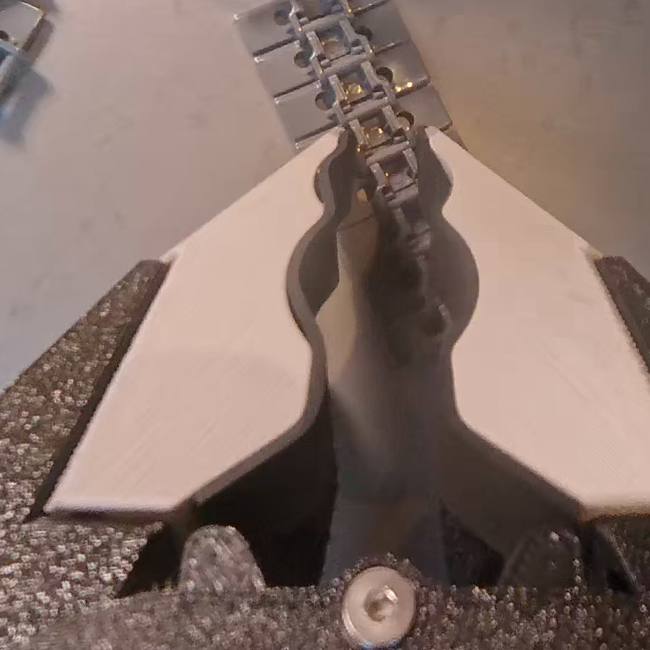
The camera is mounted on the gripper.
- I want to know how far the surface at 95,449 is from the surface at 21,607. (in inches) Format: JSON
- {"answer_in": 0.6}
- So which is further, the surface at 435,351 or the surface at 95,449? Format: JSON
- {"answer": "surface at 435,351"}
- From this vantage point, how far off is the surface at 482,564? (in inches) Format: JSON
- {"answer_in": 6.1}
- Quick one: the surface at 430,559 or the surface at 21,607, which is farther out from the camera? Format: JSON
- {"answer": "surface at 430,559"}
